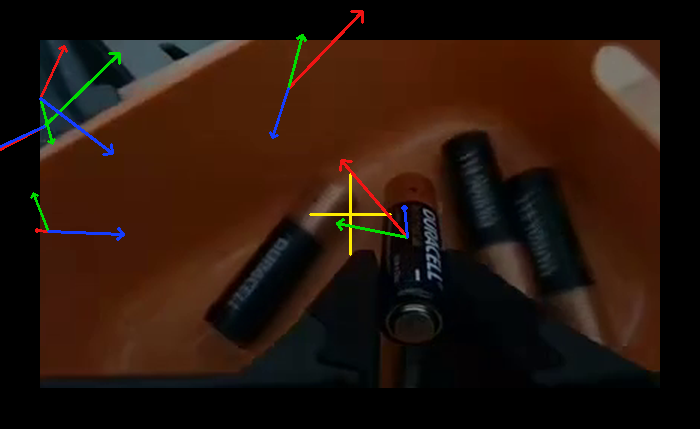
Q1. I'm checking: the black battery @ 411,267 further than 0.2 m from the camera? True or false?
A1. False

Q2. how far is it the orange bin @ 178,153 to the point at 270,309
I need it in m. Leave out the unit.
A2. 0.045

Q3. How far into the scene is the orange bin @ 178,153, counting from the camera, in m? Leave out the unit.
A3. 0.104

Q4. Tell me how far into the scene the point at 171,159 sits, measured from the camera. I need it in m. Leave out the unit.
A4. 0.105

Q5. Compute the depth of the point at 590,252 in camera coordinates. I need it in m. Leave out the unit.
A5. 0.126

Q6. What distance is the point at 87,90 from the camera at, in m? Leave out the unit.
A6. 0.130

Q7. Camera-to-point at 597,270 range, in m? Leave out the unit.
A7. 0.124

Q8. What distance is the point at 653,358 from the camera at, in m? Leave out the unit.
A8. 0.115

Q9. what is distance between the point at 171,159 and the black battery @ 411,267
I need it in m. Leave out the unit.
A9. 0.056

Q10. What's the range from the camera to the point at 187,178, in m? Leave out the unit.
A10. 0.112

